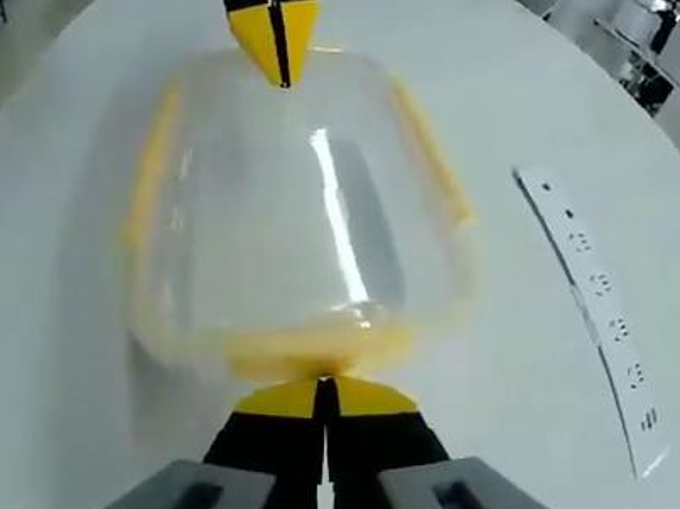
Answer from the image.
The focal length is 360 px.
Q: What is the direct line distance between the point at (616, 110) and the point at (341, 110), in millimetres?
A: 577 mm
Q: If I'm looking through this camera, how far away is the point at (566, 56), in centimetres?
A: 59.6 cm
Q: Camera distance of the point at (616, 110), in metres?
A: 0.488 m
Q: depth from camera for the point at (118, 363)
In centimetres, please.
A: 16.4 cm
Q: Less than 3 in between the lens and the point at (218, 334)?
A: No
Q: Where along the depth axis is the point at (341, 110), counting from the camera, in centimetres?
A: 31.1 cm
